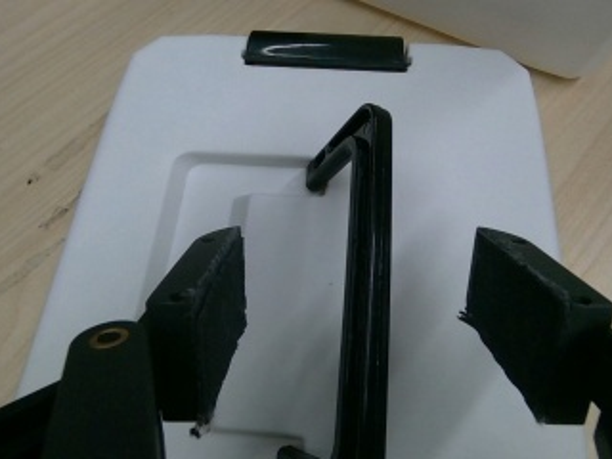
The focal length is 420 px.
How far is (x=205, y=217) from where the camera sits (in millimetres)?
158

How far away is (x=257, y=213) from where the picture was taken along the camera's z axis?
6.02 inches

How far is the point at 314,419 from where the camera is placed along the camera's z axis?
126 millimetres

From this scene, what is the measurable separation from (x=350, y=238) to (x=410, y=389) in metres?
0.058

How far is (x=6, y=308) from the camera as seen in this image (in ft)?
0.569

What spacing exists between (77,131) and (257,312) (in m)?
0.137

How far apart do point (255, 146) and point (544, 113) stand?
0.451 ft

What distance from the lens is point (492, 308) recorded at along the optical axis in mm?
88

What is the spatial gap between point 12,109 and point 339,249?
0.185 metres

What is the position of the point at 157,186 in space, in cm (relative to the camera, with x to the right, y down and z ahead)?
(-5.6, -1.6, 15.9)

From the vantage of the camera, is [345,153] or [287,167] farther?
[287,167]

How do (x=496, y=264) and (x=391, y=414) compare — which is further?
(x=391, y=414)

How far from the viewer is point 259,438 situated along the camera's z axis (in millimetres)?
126

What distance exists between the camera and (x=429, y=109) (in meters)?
0.166

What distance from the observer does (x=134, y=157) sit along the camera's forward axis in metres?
0.165

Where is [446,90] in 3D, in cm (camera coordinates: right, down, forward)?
(5.8, -5.7, 16.8)

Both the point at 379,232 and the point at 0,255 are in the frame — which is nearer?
the point at 379,232

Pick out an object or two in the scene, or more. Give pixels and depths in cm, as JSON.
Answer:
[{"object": "black clip", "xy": [327, 48], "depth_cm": 17.5}]
